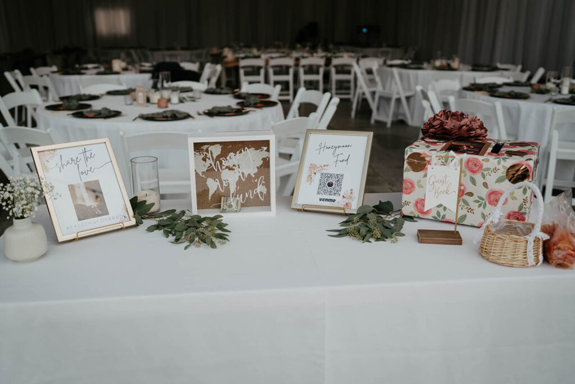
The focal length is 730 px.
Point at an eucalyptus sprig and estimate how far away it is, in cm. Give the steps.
Position in the image: (183, 225)
Edges: (133, 211), (229, 239)
Span in the image = sqrt((229 - 133)^2 + (239 - 211)^2) = 100 px
Real span ≈ 27.2 cm
Distance from the camera = focal length * real span / span in the image = 730 * 27.2 / 100 = 198.6 cm
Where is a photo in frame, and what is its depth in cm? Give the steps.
Position in the image: (83, 188)
Edges: (59, 144), (108, 231)
Span in the image = sqrt((108 - 59)^2 + (231 - 144)^2) = 100 px
Real span ≈ 26.6 cm
Distance from the camera = focal length * real span / span in the image = 730 * 26.6 / 100 = 194.2 cm
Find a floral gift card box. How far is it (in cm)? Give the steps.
Position in the image: (475, 178)
Edges: (404, 183), (535, 174)
Span in the image = sqrt((535 - 404)^2 + (183 - 174)^2) = 131 px
Real span ≈ 36.0 cm
Distance from the camera = focal length * real span / span in the image = 730 * 36.0 / 131 = 200.6 cm
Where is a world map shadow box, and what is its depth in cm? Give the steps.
Position in the image: (233, 172)
Edges: (190, 161), (274, 184)
Span in the image = sqrt((274 - 190)^2 + (184 - 161)^2) = 87 px
Real span ≈ 25.0 cm
Distance from the camera = focal length * real span / span in the image = 730 * 25.0 / 87 = 209.8 cm
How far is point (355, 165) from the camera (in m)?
2.11
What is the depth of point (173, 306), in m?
1.72
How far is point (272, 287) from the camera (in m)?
1.75
